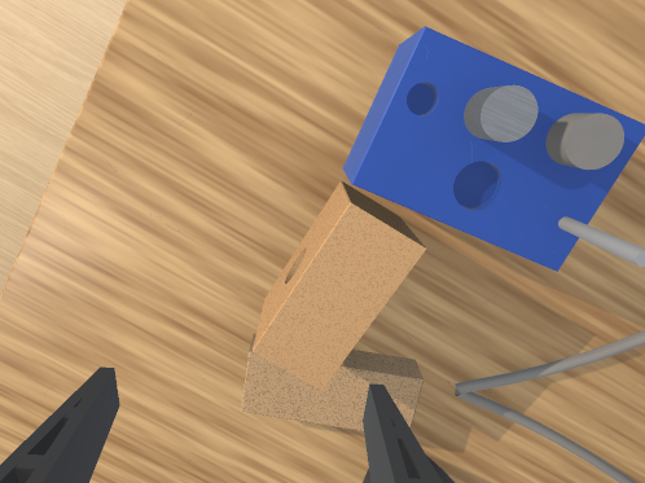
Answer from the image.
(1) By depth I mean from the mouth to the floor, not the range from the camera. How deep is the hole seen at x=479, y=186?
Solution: roughly 8 millimeters
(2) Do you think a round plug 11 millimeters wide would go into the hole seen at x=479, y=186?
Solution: yes
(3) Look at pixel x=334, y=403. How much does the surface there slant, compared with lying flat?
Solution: roughly 0 degrees
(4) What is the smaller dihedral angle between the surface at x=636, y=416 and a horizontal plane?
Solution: roughly 0 degrees
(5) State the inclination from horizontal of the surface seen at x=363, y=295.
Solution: roughly 0 degrees
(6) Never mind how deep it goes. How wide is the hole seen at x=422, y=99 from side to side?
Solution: roughly 13 millimeters
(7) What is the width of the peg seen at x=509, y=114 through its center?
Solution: roughly 20 millimeters
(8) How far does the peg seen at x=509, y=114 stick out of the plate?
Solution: roughly 18 millimeters
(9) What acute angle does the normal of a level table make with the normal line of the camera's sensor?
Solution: roughly 17 degrees
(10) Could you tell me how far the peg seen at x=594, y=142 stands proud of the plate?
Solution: roughly 14 millimeters
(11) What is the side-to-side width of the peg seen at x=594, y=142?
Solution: roughly 21 millimeters
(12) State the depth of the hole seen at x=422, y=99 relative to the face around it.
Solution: roughly 8 millimeters
